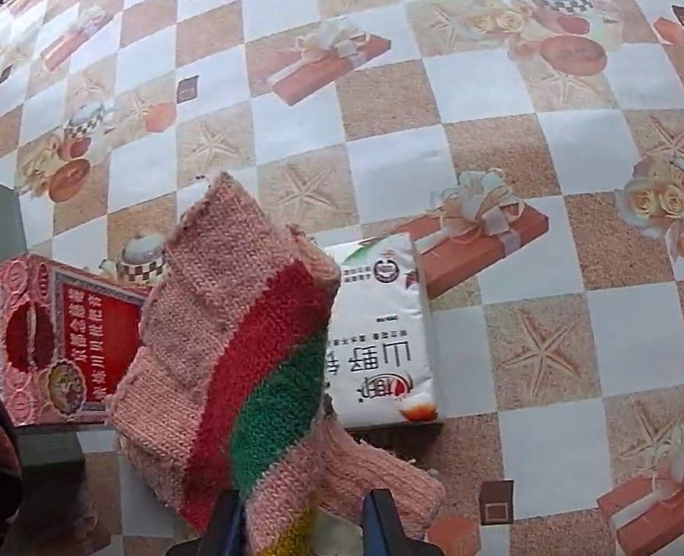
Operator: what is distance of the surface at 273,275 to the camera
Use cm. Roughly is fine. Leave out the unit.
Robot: 11
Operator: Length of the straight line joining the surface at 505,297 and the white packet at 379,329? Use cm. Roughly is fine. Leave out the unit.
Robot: 10
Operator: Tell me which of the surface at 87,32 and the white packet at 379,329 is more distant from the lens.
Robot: surface at 87,32
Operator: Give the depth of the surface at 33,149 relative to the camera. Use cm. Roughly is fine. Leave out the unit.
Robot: 41
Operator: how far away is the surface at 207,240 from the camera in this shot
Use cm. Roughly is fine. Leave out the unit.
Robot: 11
